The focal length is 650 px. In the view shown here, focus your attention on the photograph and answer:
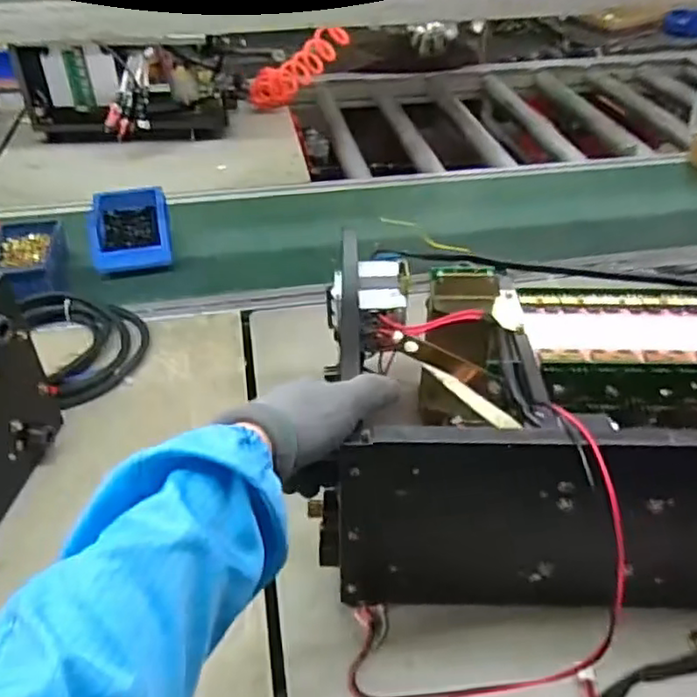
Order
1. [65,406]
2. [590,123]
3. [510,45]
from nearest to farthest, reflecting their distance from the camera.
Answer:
[65,406], [590,123], [510,45]

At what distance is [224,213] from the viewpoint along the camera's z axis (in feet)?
3.780

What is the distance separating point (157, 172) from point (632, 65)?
4.828ft

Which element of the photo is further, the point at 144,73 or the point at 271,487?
the point at 144,73

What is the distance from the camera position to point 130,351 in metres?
0.822

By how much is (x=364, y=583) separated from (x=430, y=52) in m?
1.285

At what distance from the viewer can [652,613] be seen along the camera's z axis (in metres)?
0.549

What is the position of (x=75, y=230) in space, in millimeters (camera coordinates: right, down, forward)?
(-433, -187, 1037)

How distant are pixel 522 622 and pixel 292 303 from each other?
0.523 meters

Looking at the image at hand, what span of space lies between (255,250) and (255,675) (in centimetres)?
69.9

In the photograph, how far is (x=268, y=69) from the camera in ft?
4.684

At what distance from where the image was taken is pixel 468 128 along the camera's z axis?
1519 millimetres

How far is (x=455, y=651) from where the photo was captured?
0.532 m

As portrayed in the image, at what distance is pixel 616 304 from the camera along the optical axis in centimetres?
63.6

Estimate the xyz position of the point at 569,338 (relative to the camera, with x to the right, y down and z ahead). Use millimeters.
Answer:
(201, -9, 594)

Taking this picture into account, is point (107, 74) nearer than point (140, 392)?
No

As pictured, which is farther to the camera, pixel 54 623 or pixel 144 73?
pixel 144 73

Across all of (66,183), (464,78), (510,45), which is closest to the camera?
(66,183)

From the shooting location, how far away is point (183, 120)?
4.418ft

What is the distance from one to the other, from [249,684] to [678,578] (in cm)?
35.0

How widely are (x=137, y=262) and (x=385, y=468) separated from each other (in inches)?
24.49

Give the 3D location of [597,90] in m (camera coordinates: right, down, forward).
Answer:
(0.660, -0.684, 1.732)

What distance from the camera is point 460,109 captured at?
1.577 m
